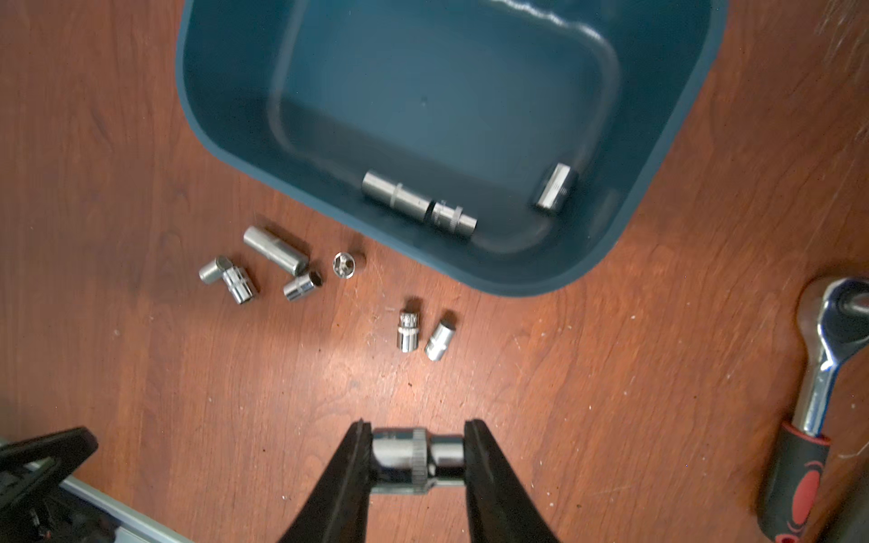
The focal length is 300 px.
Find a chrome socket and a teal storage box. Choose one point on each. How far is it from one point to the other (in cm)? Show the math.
Chrome socket: at (399, 458), depth ~ 8.3 cm
Teal storage box: at (226, 94), depth ~ 19.6 cm
Difference across the image ~ 19.5 cm
Depth difference = 19.6 - 8.3 = 11.3 cm
Total distance = sqrt(difference across the image**2 + depth difference**2) = sqrt(19.5**2 + 11.3**2) = 22.5 cm
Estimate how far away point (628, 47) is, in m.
0.168
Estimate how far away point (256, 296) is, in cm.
24.9
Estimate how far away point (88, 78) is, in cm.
25.7
